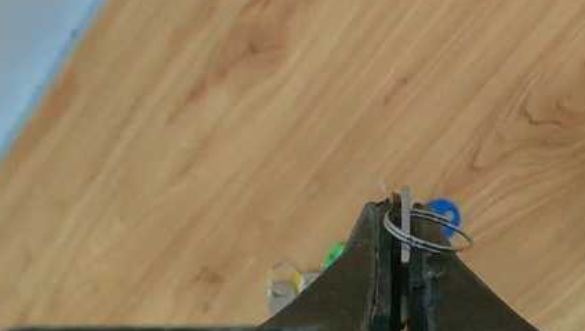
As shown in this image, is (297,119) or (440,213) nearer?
(440,213)

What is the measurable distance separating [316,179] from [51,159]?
26.5 centimetres

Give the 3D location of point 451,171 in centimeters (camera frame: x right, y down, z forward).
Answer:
(8.9, 0.4, 32.4)

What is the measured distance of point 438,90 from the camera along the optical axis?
33.3cm

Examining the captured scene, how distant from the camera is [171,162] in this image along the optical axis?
17.88 inches

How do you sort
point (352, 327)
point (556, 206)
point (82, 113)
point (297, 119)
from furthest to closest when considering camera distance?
point (82, 113) → point (297, 119) → point (556, 206) → point (352, 327)

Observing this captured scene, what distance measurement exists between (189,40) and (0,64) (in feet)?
0.622

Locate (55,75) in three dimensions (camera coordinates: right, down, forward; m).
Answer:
(-0.195, -0.077, 0.546)

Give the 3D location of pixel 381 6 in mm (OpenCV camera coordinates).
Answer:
(55, -98, 360)

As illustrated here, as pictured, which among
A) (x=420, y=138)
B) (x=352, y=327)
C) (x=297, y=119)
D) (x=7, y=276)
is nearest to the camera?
(x=352, y=327)

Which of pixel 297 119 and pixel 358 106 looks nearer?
pixel 358 106

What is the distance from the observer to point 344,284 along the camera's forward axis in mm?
92

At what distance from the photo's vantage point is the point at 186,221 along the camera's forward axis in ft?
1.443

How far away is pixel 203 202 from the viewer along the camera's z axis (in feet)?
1.418

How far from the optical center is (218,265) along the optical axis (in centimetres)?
41.8

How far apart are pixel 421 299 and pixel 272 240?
312 mm

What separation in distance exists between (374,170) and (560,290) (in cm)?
12.6

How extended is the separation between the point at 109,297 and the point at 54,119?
0.531ft

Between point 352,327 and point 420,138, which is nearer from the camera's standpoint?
point 352,327

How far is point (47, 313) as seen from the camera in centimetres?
52.0

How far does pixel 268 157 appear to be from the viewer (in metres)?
0.402

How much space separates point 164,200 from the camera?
454 mm

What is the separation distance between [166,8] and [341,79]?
0.173 meters
